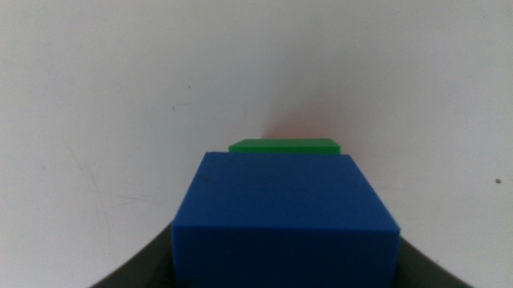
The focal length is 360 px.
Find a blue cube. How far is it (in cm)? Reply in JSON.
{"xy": [284, 224], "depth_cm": 9.1}
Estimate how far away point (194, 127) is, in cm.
26.0
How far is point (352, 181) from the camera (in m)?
0.12
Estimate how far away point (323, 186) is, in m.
0.12
